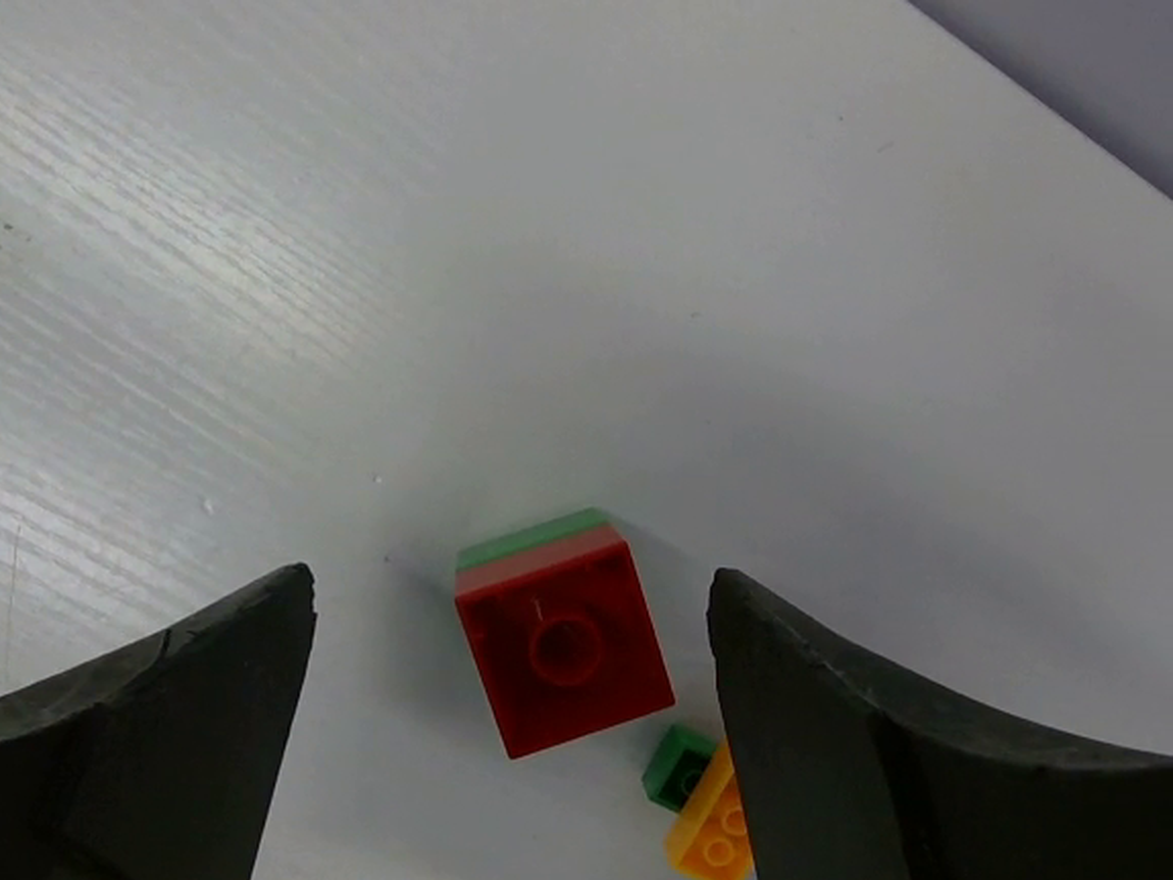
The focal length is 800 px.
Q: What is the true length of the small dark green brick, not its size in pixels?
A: 18 mm
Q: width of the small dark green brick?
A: 11 mm
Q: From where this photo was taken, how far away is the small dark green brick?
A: 181 mm
